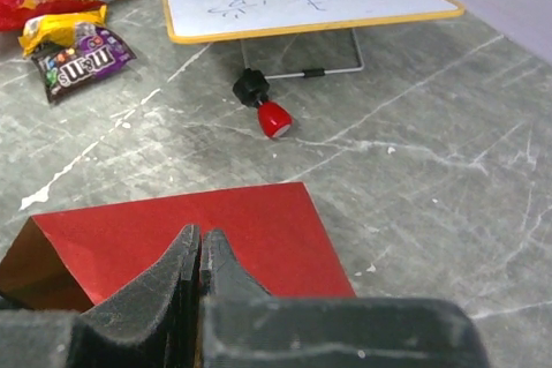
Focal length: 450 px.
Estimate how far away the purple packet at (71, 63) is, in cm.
52.8
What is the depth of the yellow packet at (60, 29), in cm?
53.2
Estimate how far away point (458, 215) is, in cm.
51.5
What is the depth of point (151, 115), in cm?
54.2
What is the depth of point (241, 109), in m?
0.551
